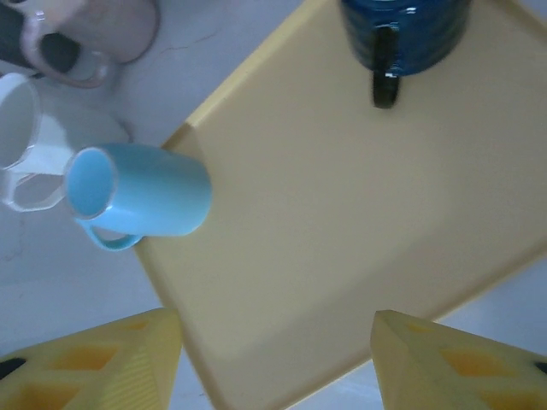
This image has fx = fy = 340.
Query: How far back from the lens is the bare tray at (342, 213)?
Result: approximately 27.6 cm
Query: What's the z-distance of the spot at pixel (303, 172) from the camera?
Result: approximately 29.1 cm
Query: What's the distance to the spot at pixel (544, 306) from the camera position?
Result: approximately 22.0 cm
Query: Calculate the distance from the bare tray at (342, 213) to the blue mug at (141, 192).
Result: approximately 15.9 cm
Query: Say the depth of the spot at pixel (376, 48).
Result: approximately 21.1 cm
